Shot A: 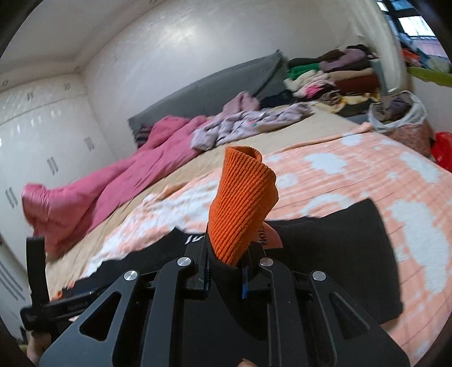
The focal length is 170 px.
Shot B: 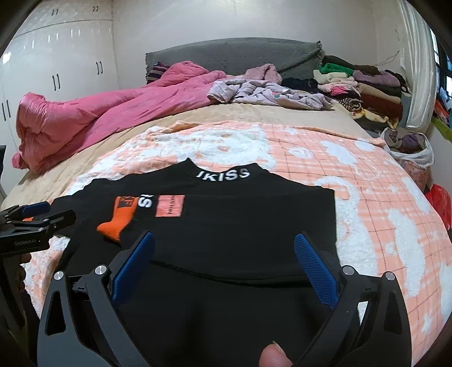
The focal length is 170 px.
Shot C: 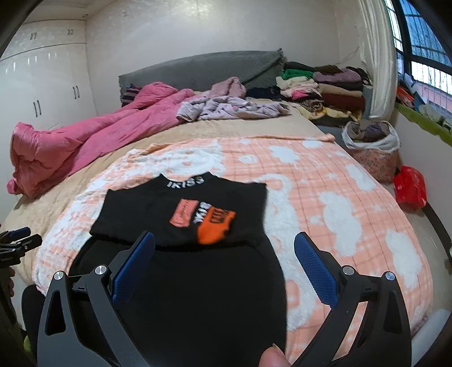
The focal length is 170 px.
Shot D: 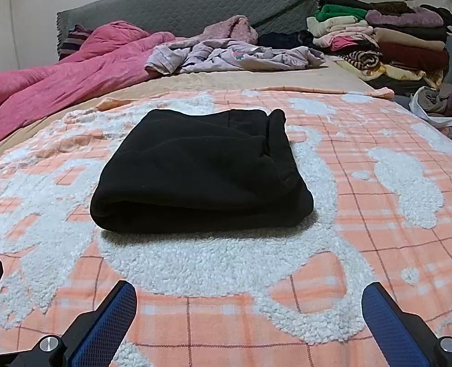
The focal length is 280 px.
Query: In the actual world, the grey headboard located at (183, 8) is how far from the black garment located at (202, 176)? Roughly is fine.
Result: about 2.1 m
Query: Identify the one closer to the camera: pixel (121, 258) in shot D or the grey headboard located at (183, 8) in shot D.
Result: pixel (121, 258) in shot D
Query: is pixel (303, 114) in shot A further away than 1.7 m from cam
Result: no
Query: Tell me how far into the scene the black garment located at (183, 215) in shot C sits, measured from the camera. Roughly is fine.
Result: about 0.3 m
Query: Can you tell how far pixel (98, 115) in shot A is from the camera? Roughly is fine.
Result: about 2.2 m
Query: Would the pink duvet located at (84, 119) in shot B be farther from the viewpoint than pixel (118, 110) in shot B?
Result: no
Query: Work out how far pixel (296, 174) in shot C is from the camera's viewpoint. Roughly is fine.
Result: about 0.4 m
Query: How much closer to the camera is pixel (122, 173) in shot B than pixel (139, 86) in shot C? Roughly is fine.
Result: 1.4 m
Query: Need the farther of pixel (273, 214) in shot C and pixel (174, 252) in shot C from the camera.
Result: pixel (273, 214) in shot C
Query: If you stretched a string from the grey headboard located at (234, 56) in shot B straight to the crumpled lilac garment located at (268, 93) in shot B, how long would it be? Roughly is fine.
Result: about 1.2 m
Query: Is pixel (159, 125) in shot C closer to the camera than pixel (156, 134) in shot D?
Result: no
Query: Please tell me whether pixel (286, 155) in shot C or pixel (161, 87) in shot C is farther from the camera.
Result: pixel (161, 87) in shot C
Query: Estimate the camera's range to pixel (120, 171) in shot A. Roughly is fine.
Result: about 1.0 m
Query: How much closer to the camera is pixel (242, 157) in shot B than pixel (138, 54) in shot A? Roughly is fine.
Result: 1.4 m
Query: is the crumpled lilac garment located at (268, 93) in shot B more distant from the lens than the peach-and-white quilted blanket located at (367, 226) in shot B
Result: yes
